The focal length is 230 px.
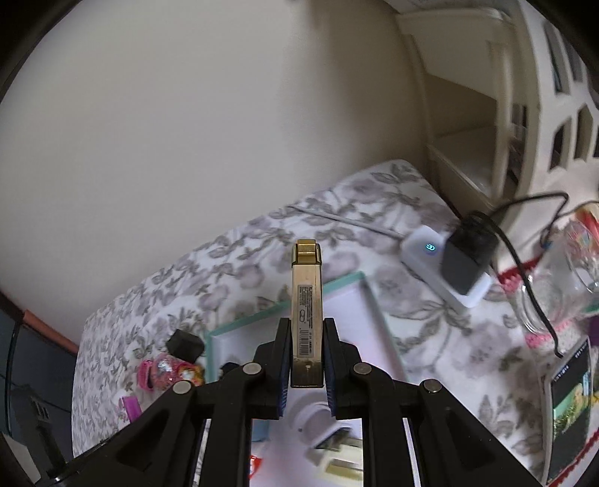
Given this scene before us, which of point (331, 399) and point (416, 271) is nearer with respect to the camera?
point (331, 399)

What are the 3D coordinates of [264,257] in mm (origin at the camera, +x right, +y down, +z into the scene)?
(-63, -10, 374)

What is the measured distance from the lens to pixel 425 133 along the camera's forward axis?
14.40 inches

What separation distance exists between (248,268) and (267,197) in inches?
5.97

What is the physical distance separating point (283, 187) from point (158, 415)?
423 mm

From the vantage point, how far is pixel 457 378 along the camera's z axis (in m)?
0.173

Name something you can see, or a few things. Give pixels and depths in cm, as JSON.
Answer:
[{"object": "white power strip", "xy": [423, 259], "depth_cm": 23.4}, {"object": "gold rectangular case", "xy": [307, 300], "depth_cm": 11.3}]

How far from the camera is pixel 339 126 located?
1.158 feet

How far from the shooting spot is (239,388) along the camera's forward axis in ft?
0.219

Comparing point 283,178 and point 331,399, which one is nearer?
point 331,399

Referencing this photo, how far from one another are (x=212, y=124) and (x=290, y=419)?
44.5 cm

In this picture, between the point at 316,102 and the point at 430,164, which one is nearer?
the point at 316,102

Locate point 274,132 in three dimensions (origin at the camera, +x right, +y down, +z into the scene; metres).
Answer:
(-0.049, -0.226, 0.348)

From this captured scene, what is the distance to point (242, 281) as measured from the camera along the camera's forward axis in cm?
36.4

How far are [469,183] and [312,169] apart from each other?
0.283 metres

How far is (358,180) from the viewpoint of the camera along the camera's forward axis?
39.0 cm

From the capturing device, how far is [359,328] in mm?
249

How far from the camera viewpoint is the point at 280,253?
0.365 m
